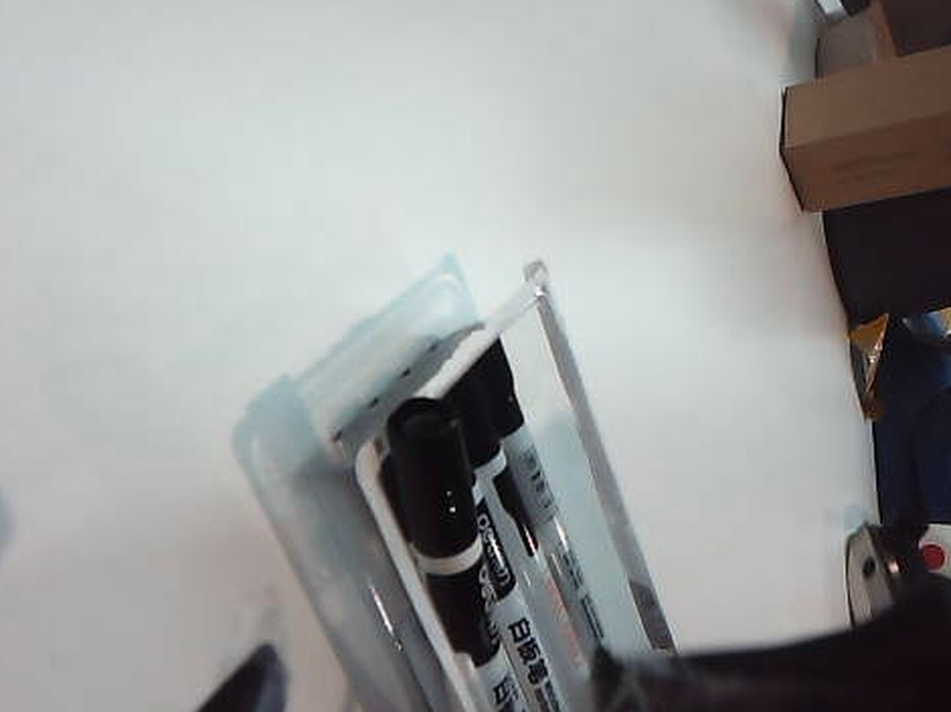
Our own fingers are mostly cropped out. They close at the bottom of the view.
Projected onto the approach axis, the distance from the fingertips to the black marker cap at 434,476 comes to 8cm.
